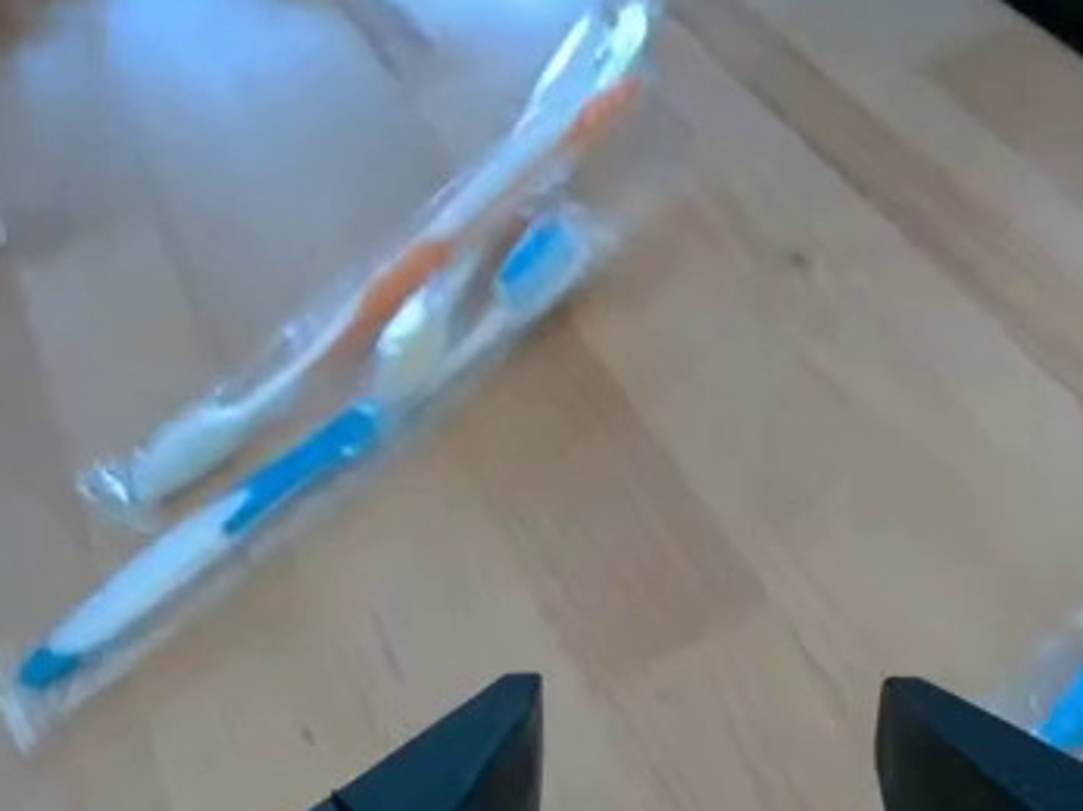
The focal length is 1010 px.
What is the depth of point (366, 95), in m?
0.350
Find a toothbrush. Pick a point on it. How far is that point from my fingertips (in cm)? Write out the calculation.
Where the fingertips would meet: pixel (708, 720), depth ~ 11.0 cm
Toothbrush: pixel (110, 628), depth ~ 24.7 cm
Ahead = object depth - fingertip depth = 24.7 - 11.0 = 13.7 cm
Right of the fingertips ~ -13.4 cm
Down from the fingertips ~ 0.2 cm
Straight-line distance = sqrt(ahead**2 + right**2 + down**2) = sqrt(13.7**2 + (-13.4)**2 + 0.2**2) = 19.2 cm
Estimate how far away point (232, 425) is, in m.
0.274
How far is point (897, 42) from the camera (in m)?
0.329
